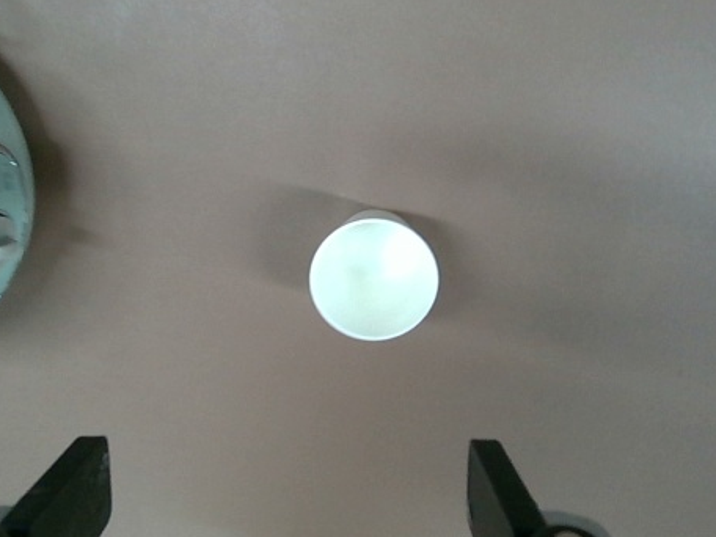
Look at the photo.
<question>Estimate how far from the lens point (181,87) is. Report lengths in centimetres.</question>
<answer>42.0 centimetres</answer>
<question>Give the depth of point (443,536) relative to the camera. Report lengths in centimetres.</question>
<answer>51.9 centimetres</answer>
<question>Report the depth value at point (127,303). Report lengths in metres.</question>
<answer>0.471 metres</answer>
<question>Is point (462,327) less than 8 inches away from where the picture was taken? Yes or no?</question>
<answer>no</answer>
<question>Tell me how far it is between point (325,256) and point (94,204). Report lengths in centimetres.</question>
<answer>20.1 centimetres</answer>
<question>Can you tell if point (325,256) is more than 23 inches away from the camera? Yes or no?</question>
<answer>no</answer>
